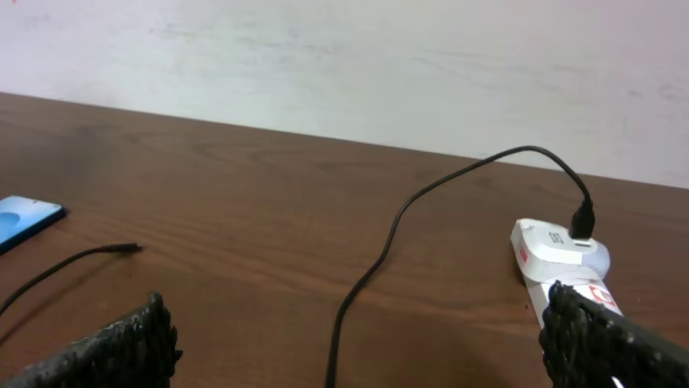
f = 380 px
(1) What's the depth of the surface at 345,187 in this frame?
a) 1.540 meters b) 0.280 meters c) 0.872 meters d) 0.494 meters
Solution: d
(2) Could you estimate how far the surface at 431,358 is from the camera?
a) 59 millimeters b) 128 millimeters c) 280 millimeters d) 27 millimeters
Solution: c
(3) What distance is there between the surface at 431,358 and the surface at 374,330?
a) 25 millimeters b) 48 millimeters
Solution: b
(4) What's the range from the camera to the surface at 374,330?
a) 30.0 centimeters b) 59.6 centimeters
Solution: a
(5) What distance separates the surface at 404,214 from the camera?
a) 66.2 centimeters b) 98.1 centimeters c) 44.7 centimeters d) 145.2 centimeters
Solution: c
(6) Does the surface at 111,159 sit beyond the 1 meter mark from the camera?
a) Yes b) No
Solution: b
